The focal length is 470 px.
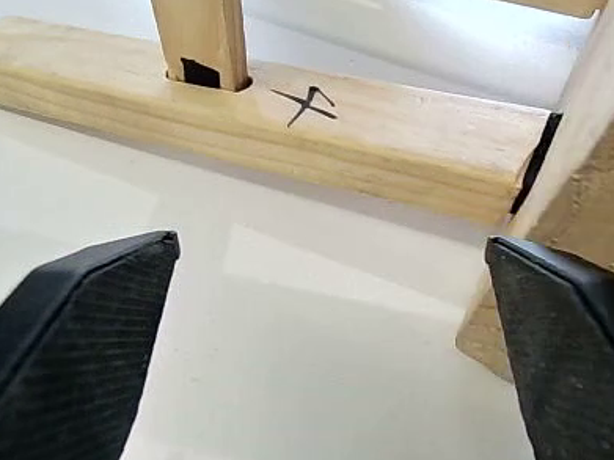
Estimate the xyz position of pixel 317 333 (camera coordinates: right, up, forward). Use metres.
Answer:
(0.003, -0.029, 0.134)

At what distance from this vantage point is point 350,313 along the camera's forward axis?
0.138m

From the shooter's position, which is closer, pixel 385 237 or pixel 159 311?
pixel 159 311

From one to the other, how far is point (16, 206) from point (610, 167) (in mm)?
169

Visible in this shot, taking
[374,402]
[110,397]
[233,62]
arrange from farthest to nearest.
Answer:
[233,62]
[374,402]
[110,397]

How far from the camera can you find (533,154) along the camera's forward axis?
0.131m

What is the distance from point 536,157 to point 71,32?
0.583 ft

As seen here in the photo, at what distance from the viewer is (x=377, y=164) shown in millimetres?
139

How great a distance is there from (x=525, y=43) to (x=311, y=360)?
0.212 meters

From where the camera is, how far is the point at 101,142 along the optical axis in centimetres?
18.4

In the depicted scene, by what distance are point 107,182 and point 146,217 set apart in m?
0.023

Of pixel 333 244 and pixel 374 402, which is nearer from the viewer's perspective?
pixel 374 402

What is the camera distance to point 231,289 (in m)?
0.143

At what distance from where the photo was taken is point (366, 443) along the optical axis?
11.5 centimetres

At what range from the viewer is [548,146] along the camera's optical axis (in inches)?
5.21

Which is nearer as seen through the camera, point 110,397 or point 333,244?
point 110,397

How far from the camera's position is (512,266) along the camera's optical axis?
8.6 centimetres

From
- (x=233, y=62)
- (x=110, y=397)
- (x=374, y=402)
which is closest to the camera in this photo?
(x=110, y=397)

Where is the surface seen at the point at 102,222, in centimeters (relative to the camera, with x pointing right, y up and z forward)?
(-6.6, 0.3, 16.1)

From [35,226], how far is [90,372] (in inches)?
4.11

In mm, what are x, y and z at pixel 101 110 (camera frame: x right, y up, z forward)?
(-71, 42, 171)

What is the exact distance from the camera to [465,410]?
12.0cm

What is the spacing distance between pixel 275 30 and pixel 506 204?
6.46 inches
